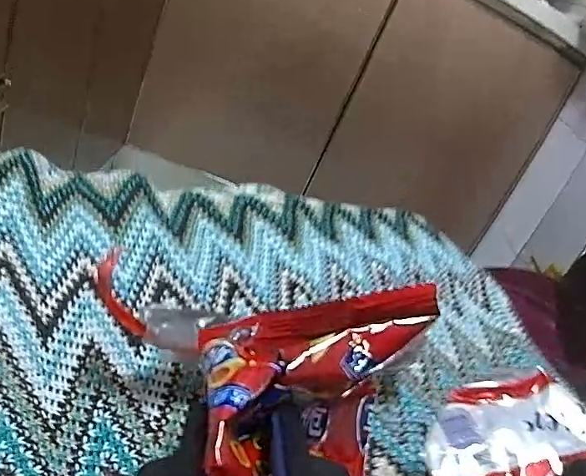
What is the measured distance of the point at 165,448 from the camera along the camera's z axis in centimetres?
19.4

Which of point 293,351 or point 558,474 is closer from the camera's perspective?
point 293,351

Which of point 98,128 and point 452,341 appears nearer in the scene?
point 452,341

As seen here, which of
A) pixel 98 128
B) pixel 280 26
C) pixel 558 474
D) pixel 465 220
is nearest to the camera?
pixel 558 474

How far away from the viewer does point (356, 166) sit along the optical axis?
119.1cm

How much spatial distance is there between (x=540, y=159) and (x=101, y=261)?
43.42 inches

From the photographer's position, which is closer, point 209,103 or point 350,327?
point 350,327

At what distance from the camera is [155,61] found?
1096mm

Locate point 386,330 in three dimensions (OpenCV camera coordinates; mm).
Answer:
(23, 23, 125)

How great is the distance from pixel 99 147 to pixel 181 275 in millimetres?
831

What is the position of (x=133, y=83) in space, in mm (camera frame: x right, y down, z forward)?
(-342, -345, 1051)

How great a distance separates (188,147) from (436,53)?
0.617 metres

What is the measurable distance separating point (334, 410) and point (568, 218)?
1.056 m

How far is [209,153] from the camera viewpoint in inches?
47.53

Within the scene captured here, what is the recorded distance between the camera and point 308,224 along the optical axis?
0.389m

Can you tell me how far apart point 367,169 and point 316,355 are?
1.101 meters

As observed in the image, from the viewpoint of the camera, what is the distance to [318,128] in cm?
115.1

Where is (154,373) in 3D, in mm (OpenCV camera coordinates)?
(-64, 62, 224)

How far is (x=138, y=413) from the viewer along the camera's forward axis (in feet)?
0.663

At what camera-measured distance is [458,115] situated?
1104mm

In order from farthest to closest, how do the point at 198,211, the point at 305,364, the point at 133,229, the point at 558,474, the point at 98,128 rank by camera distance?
the point at 98,128
the point at 198,211
the point at 133,229
the point at 558,474
the point at 305,364

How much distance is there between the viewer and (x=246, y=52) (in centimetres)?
107.4

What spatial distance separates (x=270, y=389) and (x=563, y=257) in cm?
109.9
